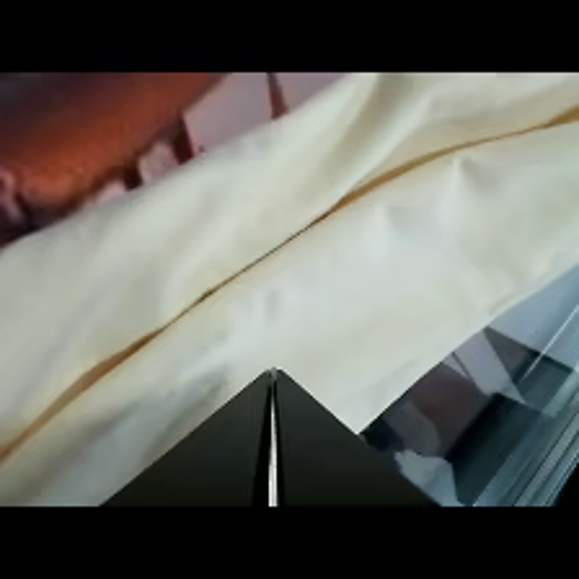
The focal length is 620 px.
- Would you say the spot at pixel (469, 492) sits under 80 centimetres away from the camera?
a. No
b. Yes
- b
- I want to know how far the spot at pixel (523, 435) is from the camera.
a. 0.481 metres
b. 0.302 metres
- a
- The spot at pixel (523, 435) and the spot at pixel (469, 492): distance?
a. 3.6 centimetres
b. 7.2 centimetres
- b
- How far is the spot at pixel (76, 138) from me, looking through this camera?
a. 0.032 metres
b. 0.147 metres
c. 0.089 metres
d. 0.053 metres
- b
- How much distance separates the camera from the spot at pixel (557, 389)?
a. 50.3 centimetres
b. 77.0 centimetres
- a
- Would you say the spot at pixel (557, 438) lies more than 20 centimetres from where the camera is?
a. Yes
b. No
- a
